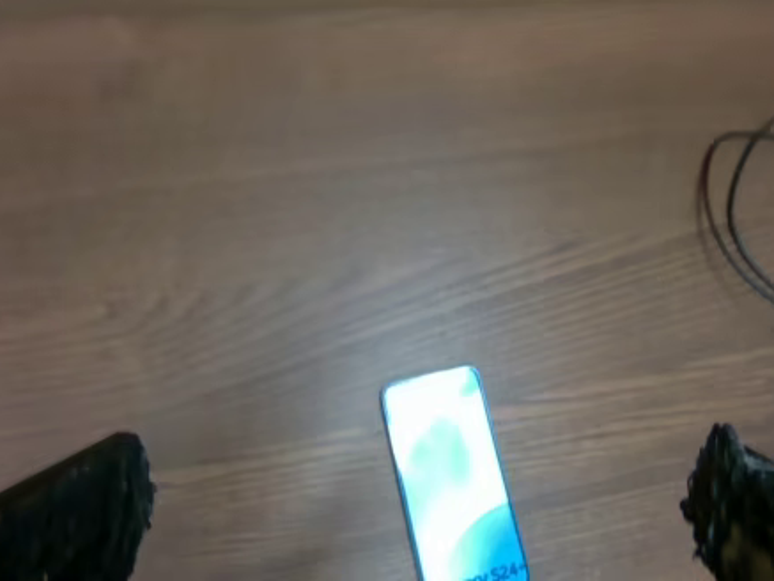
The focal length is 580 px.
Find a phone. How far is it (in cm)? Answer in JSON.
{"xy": [468, 548], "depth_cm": 40.0}
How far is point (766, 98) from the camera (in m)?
0.60
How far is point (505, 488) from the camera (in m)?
0.42
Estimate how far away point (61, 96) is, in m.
0.46
